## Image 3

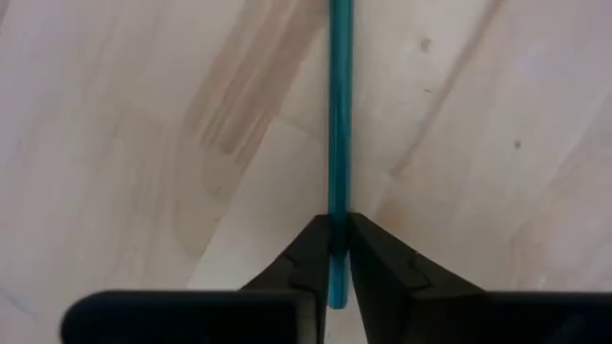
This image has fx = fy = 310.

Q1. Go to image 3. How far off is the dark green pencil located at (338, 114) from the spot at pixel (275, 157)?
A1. 2.3 centimeters.

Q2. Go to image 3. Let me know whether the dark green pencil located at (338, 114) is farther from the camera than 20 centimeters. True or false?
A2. False.

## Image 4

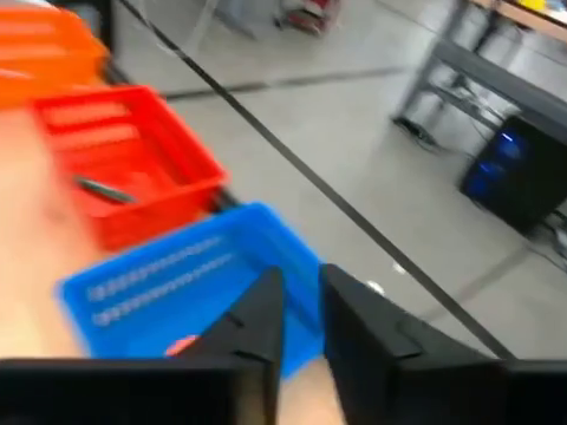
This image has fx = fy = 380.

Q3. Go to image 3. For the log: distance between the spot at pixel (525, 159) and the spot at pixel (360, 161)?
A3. 5.2 centimeters.

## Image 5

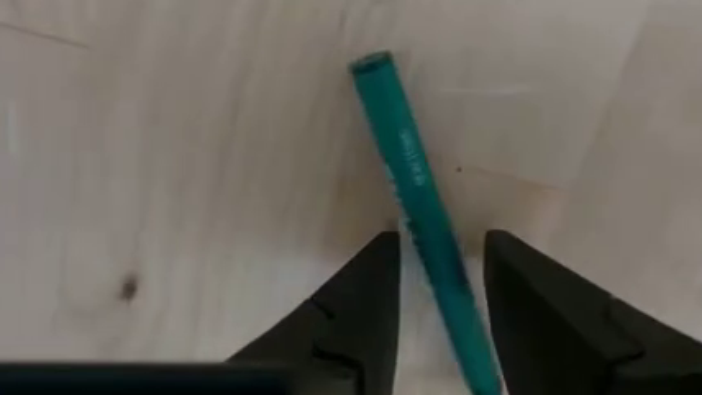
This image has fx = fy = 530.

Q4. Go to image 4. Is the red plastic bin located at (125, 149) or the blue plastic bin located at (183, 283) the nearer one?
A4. The blue plastic bin.

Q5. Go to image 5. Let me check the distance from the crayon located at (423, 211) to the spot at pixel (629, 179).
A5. 4.1 centimeters.

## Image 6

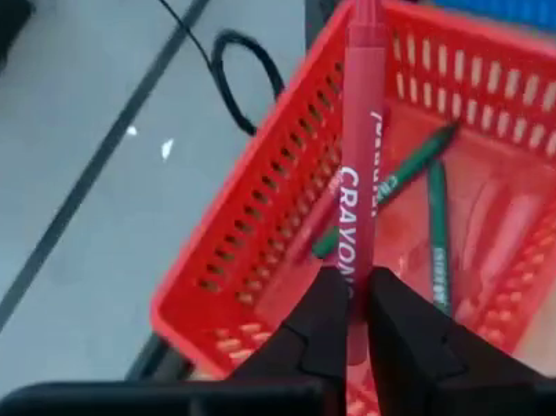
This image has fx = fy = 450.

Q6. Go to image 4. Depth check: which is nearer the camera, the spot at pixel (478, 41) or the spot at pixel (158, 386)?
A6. The spot at pixel (158, 386).

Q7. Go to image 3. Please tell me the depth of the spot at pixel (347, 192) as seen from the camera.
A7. 9.7 centimeters.

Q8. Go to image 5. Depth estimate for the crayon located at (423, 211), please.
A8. 9.4 centimeters.

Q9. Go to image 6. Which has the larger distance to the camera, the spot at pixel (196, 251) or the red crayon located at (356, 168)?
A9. The spot at pixel (196, 251).

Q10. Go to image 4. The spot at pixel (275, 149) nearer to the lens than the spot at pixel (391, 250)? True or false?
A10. False.

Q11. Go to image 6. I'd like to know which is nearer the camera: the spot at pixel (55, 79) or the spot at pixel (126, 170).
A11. The spot at pixel (126, 170).

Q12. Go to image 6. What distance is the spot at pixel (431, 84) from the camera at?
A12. 18.3 centimeters.

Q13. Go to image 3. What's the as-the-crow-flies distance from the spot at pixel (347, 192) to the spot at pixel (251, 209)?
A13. 3.1 centimeters.

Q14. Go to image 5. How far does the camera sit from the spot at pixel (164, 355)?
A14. 10.8 centimeters.

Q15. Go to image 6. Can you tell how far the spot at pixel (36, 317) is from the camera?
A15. 143.3 centimeters.

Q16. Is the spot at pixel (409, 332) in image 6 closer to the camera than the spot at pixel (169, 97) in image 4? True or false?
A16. True.

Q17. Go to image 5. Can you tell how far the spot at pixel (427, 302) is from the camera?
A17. 10.6 centimeters.

